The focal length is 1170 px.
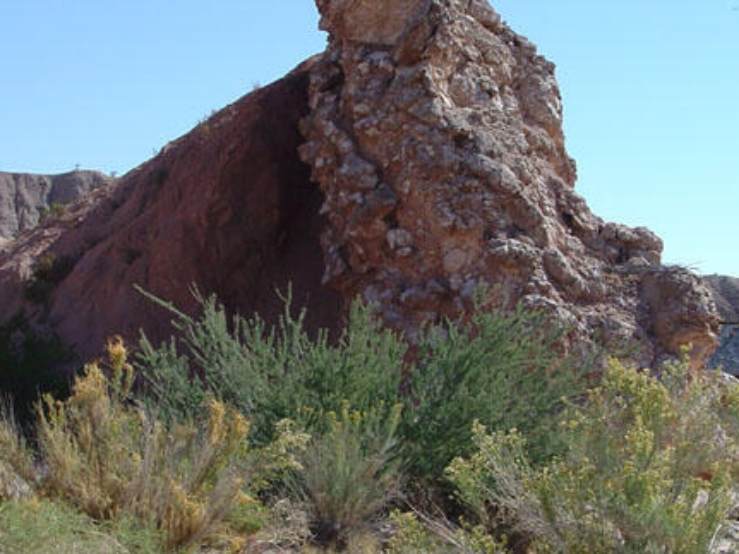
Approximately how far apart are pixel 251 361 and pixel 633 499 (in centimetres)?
550

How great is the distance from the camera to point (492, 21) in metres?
13.6

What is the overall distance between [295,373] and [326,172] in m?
3.79

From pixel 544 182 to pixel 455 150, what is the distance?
1231 millimetres

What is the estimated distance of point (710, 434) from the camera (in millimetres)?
4645

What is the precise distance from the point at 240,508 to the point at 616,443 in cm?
292

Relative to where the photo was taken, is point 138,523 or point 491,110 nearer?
point 138,523

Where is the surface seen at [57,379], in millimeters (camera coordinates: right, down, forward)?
(-3373, 1112, 12784)

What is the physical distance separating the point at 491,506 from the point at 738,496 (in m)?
3.32

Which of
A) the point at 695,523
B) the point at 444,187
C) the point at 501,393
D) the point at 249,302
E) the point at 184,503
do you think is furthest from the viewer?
the point at 249,302

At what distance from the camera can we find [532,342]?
31.6 ft

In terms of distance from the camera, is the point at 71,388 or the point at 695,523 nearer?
the point at 695,523

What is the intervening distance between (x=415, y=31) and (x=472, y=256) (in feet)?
8.66

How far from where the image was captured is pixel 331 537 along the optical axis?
26.7ft

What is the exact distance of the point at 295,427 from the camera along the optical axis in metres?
8.39

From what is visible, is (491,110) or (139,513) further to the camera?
(491,110)

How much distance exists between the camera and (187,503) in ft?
20.0

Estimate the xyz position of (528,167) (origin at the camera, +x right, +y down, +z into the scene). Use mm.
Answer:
(1657, -1140, 12023)

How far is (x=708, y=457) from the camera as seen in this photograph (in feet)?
15.0

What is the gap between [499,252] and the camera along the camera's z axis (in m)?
11.0

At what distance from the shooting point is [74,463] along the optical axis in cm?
652

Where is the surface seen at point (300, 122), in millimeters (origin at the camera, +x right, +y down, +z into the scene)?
(-784, -1775, 13417)

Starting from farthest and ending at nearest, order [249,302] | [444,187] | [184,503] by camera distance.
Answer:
[249,302] > [444,187] > [184,503]
